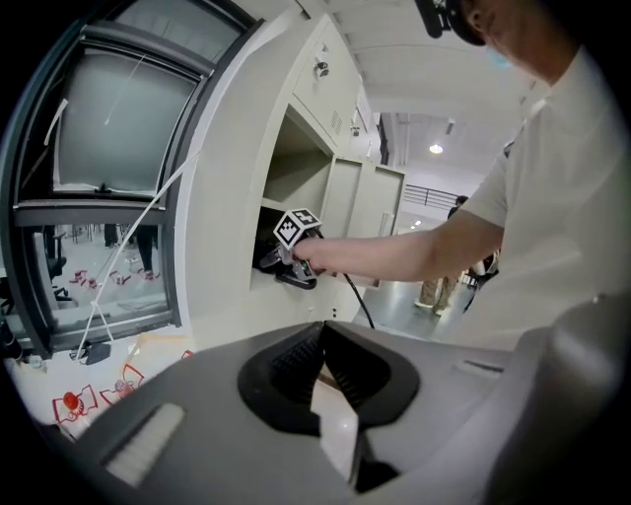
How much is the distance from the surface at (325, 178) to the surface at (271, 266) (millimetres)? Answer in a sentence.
My estimate is 345 millimeters.
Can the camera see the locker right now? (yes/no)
Yes.
